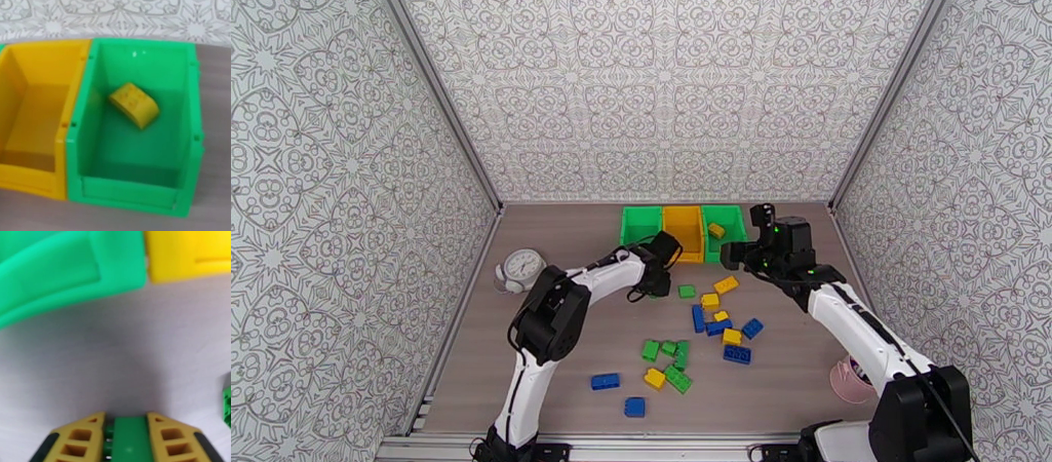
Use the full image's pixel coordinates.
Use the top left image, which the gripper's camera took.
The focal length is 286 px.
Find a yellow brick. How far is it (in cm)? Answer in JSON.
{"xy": [134, 104], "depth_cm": 32.3}
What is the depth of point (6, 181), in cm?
30.2
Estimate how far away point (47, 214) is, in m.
0.315
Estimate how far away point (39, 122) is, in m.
0.372
